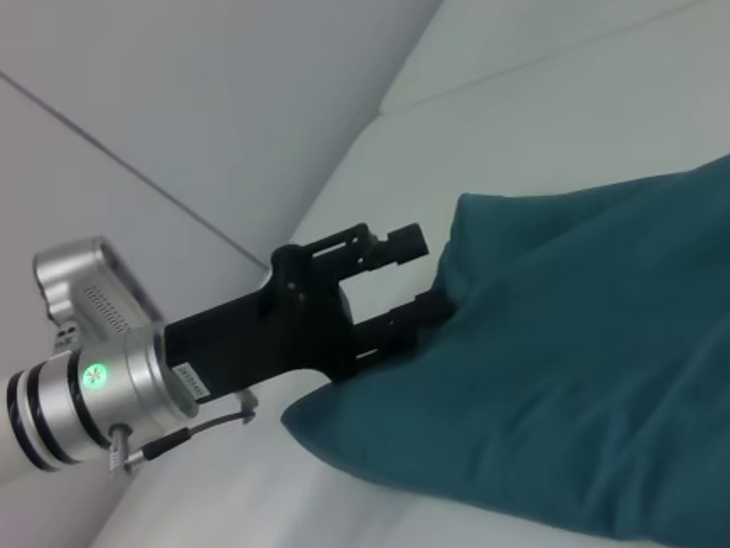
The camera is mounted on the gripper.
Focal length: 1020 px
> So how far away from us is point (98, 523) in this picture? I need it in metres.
0.951 m
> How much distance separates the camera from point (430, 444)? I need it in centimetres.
50.1 cm
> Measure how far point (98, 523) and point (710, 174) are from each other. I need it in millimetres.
691 mm
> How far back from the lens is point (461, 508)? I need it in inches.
19.2 in
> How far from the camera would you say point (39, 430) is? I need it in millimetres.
516 mm
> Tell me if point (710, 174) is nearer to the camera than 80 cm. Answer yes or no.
Yes
